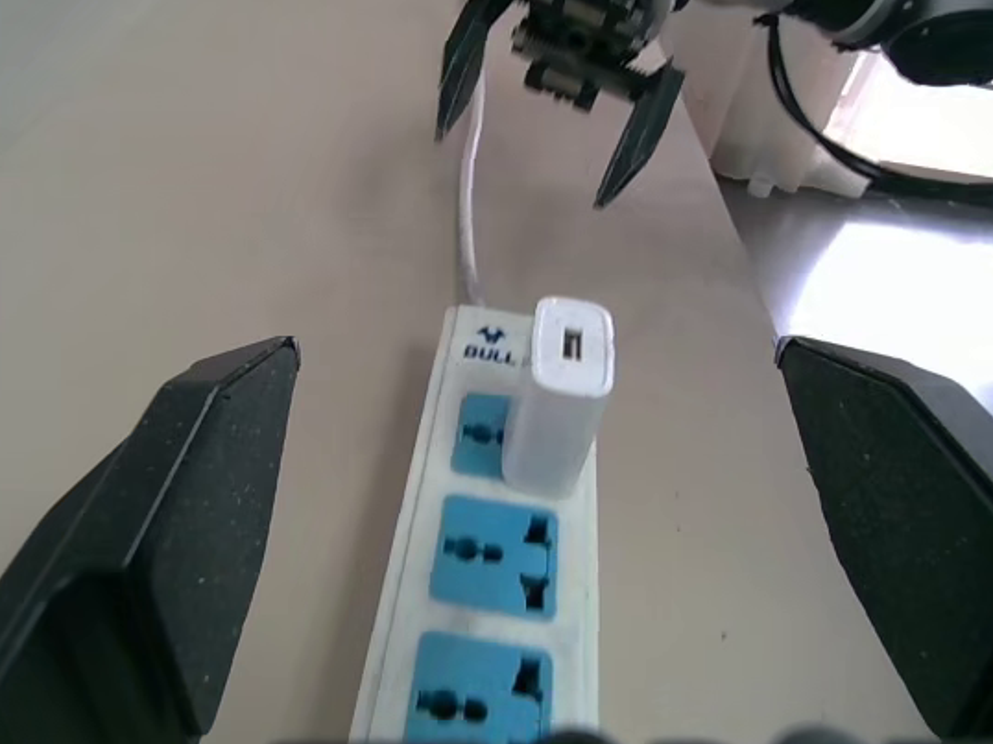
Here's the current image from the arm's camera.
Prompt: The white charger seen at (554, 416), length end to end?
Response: 0.057 meters

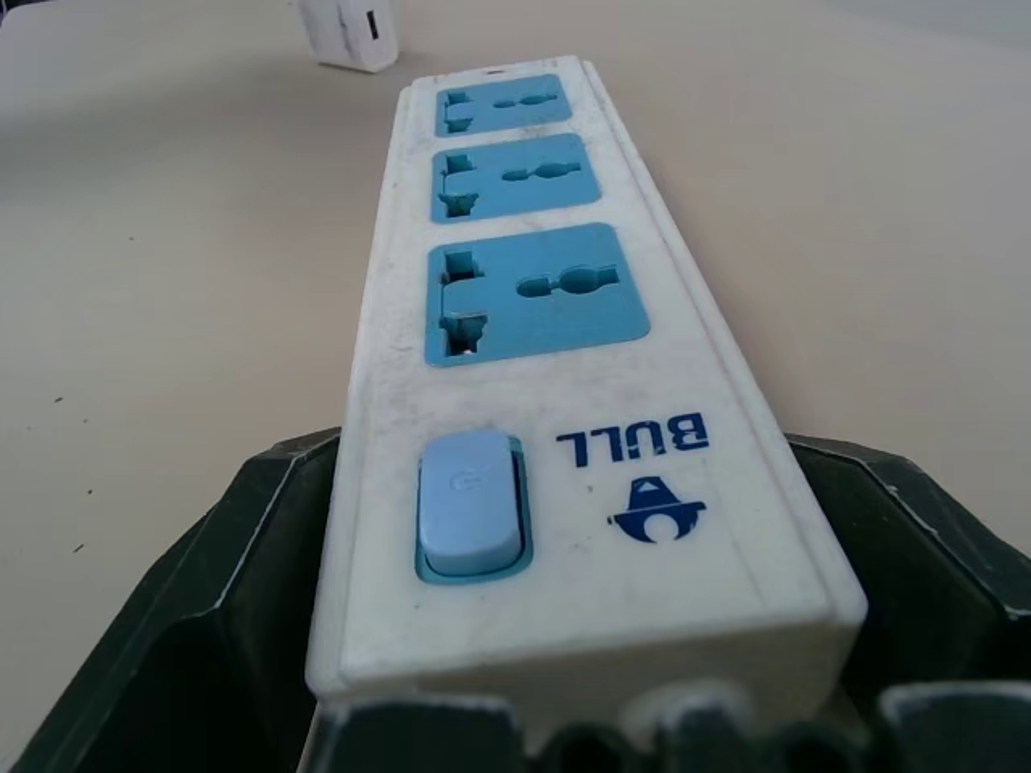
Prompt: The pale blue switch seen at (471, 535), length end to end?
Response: 0.016 meters

